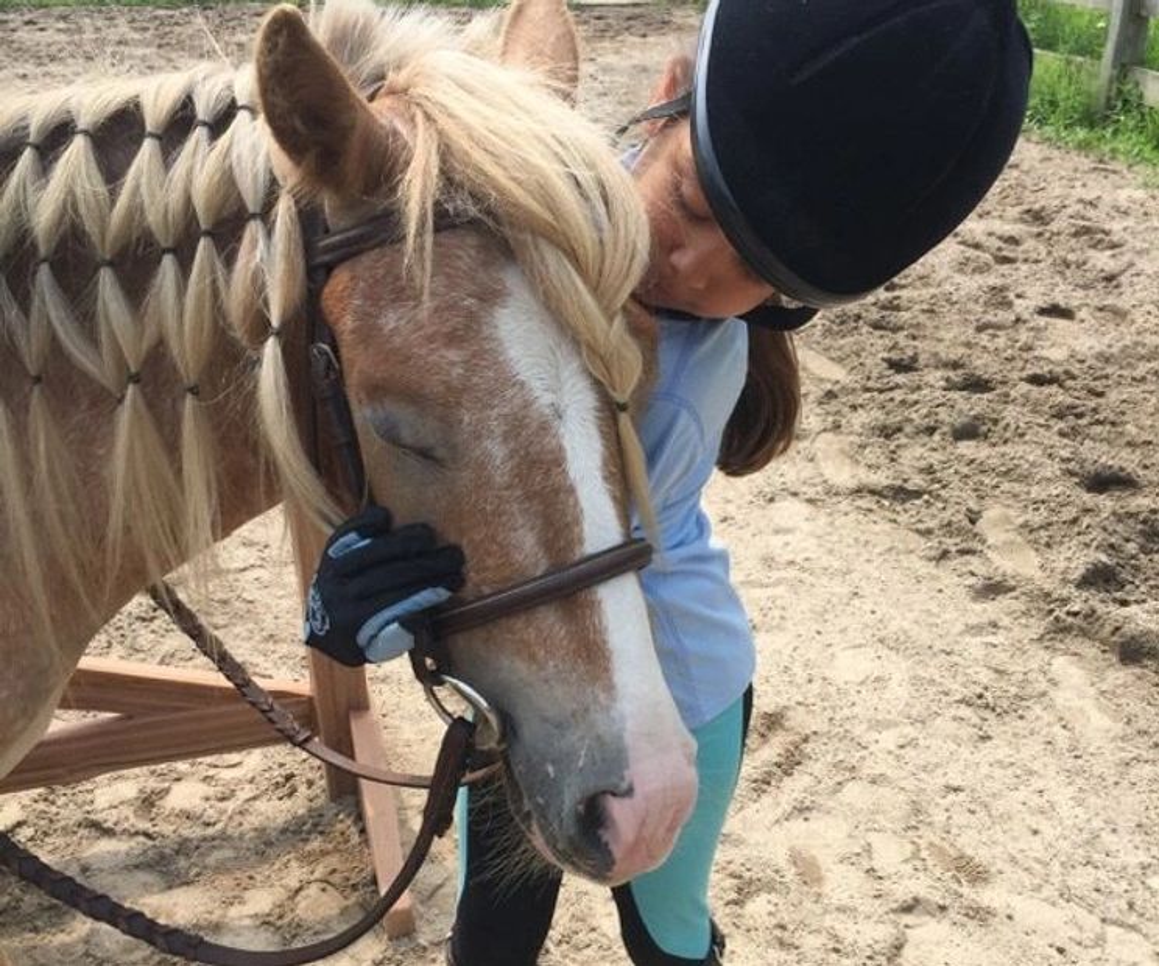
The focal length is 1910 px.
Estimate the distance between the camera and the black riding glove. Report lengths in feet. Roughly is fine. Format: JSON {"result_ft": 5}
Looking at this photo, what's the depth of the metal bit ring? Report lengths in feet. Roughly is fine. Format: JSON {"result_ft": 5}
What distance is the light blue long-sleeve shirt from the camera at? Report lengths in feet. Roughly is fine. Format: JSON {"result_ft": 6}
